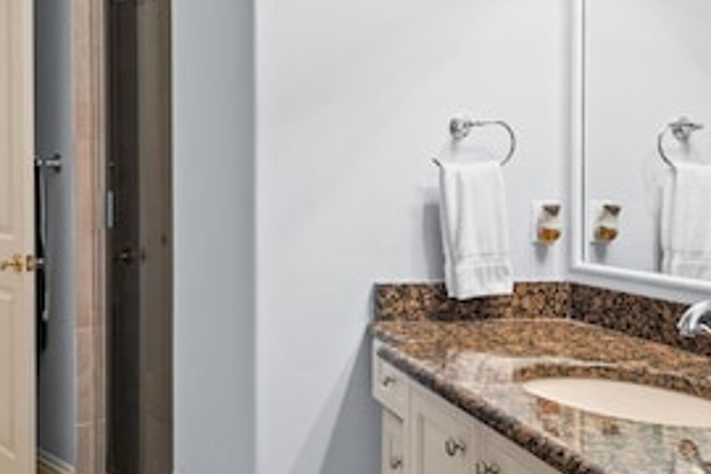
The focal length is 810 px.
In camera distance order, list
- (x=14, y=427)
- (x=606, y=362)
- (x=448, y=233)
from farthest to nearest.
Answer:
(x=14, y=427) → (x=448, y=233) → (x=606, y=362)

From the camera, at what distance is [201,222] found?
2.18m

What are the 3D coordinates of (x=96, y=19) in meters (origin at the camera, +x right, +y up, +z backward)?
(-0.91, 0.76, -2.70)

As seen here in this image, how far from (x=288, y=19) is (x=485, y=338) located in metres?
0.90

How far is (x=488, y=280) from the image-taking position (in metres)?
2.12

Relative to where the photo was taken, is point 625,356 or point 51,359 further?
point 51,359

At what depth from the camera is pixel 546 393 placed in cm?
168

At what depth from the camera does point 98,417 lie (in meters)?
2.81

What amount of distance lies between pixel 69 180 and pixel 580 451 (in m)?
2.09

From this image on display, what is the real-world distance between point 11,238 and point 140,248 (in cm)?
46

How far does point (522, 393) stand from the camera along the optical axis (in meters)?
1.46

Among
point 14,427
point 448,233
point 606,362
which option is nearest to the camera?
point 606,362

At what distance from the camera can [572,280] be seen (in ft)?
7.46

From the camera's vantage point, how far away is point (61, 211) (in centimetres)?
278

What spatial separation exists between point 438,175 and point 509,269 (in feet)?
0.99

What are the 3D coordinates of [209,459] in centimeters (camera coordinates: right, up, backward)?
(-41, -60, -220)

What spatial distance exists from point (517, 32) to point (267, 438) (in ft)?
4.04

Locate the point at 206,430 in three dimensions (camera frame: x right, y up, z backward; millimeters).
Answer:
(-414, -528, -2205)

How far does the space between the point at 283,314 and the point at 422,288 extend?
1.21ft

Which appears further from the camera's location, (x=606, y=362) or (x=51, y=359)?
(x=51, y=359)

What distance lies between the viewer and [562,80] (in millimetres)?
2256

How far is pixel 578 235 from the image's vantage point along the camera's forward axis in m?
2.26
